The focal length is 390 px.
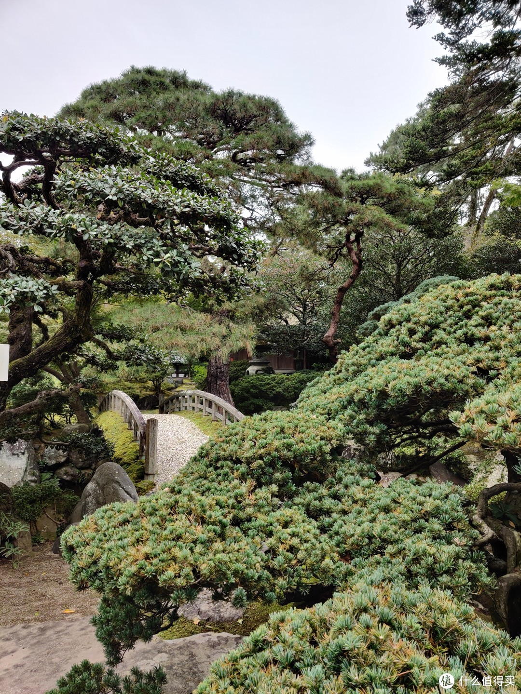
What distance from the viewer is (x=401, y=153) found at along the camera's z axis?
9414 millimetres

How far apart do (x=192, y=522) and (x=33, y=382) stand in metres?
8.22

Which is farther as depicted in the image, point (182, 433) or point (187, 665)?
point (182, 433)

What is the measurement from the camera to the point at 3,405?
4.30 metres

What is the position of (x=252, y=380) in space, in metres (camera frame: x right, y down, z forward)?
(-0.29, 1.15, 13.34)

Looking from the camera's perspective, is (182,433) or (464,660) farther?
(182,433)

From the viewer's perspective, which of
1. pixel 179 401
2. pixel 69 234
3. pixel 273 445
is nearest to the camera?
pixel 273 445

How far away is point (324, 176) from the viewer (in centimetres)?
859

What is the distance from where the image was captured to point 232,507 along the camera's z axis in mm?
2135

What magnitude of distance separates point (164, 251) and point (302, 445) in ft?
5.97

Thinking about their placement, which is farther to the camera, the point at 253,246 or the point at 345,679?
the point at 253,246

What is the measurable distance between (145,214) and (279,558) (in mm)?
2817

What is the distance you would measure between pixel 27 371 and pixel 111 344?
19.9 ft

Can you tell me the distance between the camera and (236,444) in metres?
2.55

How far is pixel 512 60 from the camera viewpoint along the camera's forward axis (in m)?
7.38

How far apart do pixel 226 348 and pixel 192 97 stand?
547cm

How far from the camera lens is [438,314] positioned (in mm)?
2990

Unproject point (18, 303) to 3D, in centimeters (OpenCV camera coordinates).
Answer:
(-188, -34, 306)

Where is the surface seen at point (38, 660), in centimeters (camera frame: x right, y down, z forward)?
(-162, 229, 287)

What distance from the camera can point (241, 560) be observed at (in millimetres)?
1770

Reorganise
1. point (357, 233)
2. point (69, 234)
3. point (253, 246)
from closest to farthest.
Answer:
1. point (69, 234)
2. point (253, 246)
3. point (357, 233)

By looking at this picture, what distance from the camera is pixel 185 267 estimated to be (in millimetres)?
3051

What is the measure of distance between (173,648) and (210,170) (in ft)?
24.6
